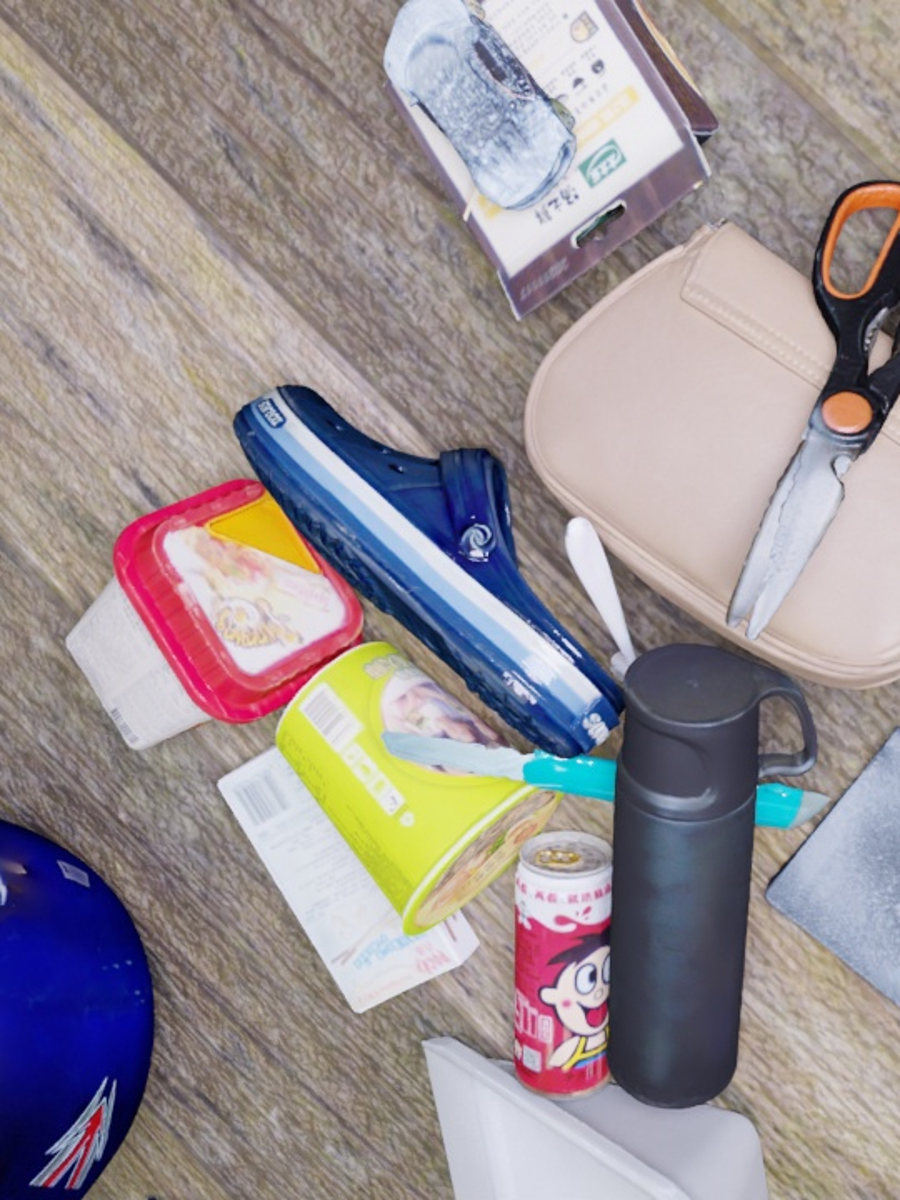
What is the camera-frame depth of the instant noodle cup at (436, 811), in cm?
78.5
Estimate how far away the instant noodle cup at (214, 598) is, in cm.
80.7
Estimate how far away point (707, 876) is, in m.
0.685
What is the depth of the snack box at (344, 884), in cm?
86.2
